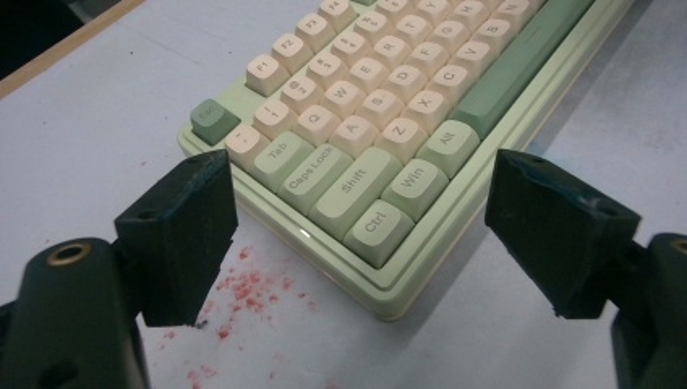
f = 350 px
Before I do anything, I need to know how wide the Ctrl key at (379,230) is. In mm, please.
17 mm.
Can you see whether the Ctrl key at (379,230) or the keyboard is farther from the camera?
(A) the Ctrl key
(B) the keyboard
(B)
